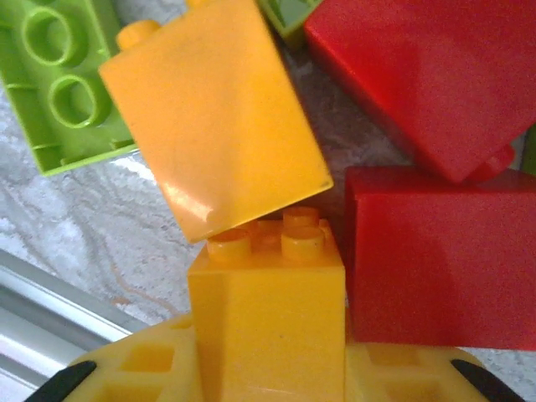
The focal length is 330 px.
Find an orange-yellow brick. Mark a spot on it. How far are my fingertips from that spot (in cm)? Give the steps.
Where the fingertips would meet: pixel (272, 325), depth ≈ 9.3 cm
Orange-yellow brick: pixel (266, 278), depth ≈ 6.4 cm
Forward = object depth − fingertip depth = 6.4 − 9.3 = -2.9 cm
Right of the fingertips ≈ -0.2 cm
Down from the fingertips ≈ -2.0 cm
Distance = √(forward² + right² + down²) = √((-2.9)² + (-0.2)² + (-2.0)²) = 3.5 cm
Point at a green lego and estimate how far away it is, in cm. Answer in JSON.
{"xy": [56, 42], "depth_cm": 8.4}
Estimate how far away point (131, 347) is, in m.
0.07
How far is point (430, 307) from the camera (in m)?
0.06
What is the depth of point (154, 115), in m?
0.06
